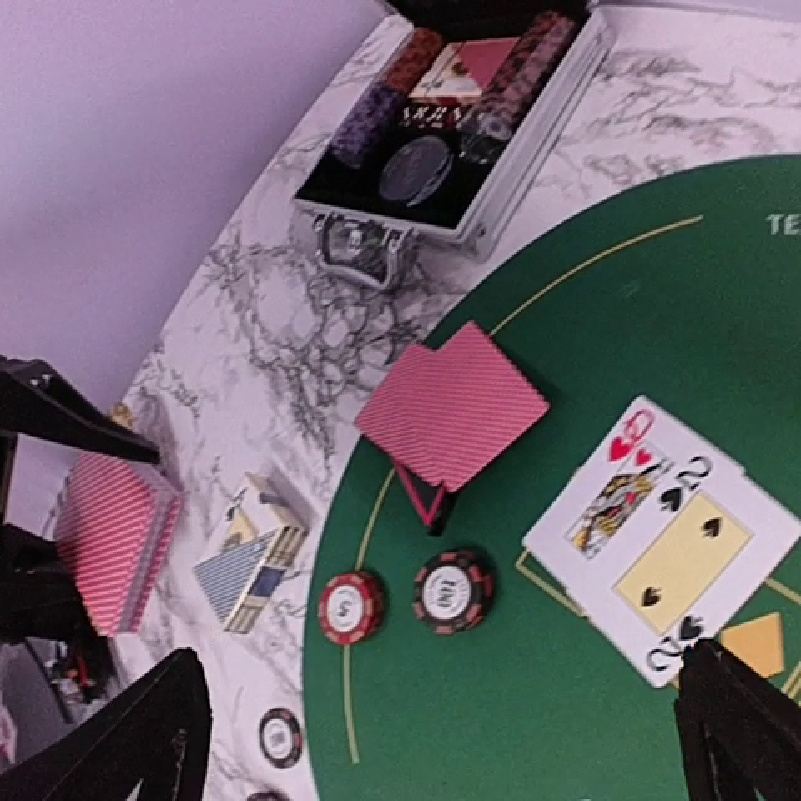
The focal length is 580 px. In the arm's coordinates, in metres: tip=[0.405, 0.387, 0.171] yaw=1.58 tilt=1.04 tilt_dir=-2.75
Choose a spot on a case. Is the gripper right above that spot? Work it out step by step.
Case: at (448, 171)
Going straight down, the gripper lands at: (647, 663)
Offset right in the picture ≈ -0.080 m
Offset up in the picture ≈ 0.318 m
Picture right, in the arm's axes = (cos(yaw), sin(yaw)) = (cos(1.58), sin(1.58)) = (-0.009, 1.000)
Picture up, in the arm's axes = (-sin(yaw), cos(yaw)) = (-1.000, -0.009)
Move = offset right * picture right + offset up * picture up = -0.080 * (-0.009, 1.000) + 0.318 * (-1.000, -0.009) = (-0.317, -0.083) m
Goal = tip + move = (0.405, 0.387) + (-0.317, -0.083) = (0.088, 0.304) m
Distance to move = sqrt((-0.317)^2 + (-0.083)^2) = 0.328 m
Lined up (within 0.02 m)? 0.328 >= 0.02, so no
